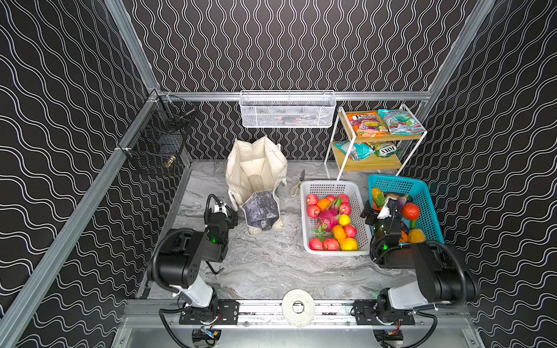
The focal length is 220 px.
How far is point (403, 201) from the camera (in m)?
0.971
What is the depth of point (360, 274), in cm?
85.1
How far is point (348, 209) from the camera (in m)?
0.961
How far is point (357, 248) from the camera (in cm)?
88.1
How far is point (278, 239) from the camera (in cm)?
93.9
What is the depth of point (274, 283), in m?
0.825
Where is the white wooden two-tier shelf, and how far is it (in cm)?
(377, 139), 83.8 cm
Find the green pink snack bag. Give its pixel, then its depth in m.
(399, 122), 0.862 m
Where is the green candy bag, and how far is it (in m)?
(383, 149), 1.019 m
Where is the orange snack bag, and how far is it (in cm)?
(365, 125), 84.1 cm
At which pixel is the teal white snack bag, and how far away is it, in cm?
(359, 150), 101.0 cm
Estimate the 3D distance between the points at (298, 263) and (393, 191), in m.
0.591
